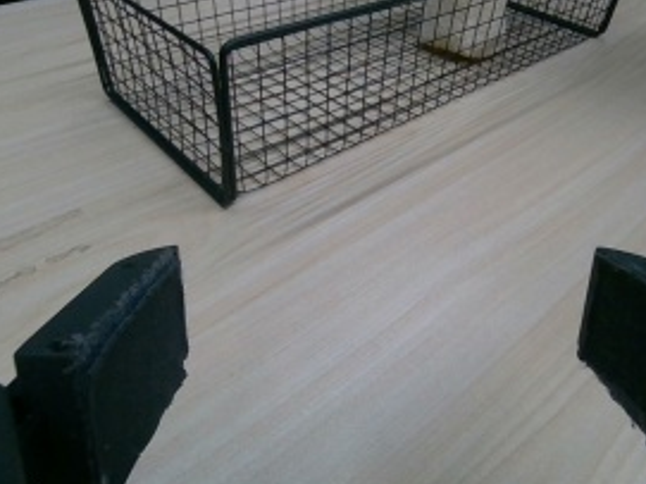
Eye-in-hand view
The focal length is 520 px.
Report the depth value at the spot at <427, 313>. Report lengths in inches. 8.4in from the camera.
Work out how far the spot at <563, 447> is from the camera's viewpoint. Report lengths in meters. Roughly 0.173m from the viewpoint.
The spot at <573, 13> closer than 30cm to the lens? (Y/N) N.
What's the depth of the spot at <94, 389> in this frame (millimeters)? Its depth is about 66mm.
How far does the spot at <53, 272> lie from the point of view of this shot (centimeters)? That's 22.9cm.
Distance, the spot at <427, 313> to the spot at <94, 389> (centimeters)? About 16.6cm.
